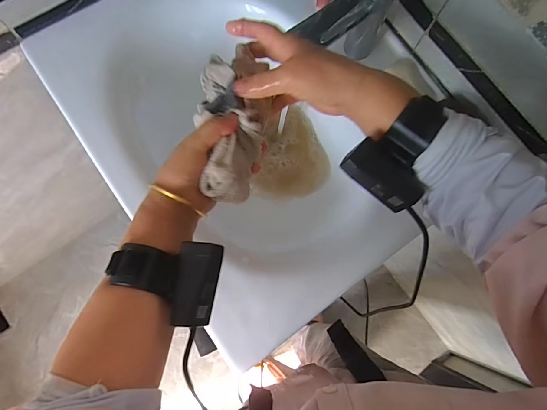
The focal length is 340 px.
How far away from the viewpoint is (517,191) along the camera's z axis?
0.825ft

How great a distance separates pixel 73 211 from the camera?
1110mm

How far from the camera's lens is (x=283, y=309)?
467mm

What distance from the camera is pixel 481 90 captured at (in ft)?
1.534

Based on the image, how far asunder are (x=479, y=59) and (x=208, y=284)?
1.470 feet

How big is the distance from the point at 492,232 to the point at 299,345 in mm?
897

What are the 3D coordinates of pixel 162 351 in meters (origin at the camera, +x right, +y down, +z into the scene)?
(-0.093, 0.123, 0.288)

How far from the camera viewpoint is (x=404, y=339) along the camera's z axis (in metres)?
1.207

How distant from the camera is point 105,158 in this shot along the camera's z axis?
0.494 metres

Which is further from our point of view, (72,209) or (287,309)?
(72,209)

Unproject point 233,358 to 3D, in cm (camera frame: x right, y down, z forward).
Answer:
(-5.2, 20.1, 44.6)

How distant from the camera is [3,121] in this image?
2.086ft

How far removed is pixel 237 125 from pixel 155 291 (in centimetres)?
17.4

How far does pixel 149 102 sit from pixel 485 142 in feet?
1.686

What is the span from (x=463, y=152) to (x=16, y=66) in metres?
0.668

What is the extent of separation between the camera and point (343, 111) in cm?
32.3

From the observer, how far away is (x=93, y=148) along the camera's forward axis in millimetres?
493

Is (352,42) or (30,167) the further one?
(30,167)

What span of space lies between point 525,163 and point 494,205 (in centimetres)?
3.8

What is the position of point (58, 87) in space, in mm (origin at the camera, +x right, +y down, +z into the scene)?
(-316, -172, 510)

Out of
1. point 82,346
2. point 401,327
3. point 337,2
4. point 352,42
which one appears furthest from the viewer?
point 401,327

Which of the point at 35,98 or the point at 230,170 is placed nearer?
the point at 230,170

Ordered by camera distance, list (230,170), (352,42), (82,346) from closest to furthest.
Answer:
(82,346)
(230,170)
(352,42)
